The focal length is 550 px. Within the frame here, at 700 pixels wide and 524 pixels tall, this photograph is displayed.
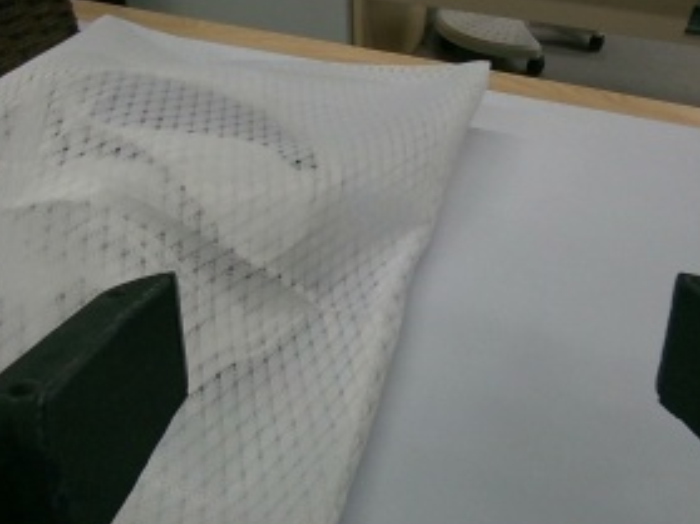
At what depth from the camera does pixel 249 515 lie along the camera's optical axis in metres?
0.161

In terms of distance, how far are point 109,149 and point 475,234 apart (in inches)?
6.41

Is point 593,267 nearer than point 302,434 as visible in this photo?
No

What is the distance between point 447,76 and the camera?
0.308 m

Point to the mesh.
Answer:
(156, 211)

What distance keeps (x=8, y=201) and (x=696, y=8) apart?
135.7 centimetres

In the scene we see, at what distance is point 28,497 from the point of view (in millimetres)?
62

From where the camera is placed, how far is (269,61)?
40.7 centimetres

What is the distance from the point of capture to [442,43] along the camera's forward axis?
1.874 m

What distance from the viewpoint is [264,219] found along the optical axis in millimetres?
213

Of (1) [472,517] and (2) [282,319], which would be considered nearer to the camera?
(1) [472,517]

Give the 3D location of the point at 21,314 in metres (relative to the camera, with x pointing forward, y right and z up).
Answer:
(0.186, -0.109, -0.018)

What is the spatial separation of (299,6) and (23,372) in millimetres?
1543

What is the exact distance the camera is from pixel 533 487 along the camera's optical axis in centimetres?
17.0

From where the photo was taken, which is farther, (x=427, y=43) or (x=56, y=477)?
(x=427, y=43)

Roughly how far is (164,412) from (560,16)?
4.676ft

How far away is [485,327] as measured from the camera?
219 mm

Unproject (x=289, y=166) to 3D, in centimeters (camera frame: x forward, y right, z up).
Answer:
(22.5, -2.4, 3.9)
